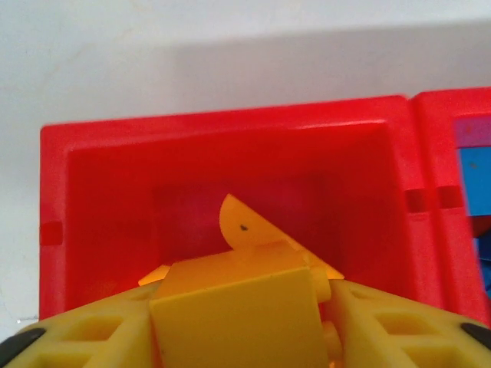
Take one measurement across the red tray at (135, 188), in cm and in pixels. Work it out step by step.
True span ≈ 12.5 cm
Edges: (41, 212), (427, 201)
Span in pixels = √((427 − 41)² + (212 − 201)²) = 386 px
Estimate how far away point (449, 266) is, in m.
0.092
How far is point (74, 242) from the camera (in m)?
0.100
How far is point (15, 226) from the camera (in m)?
0.169
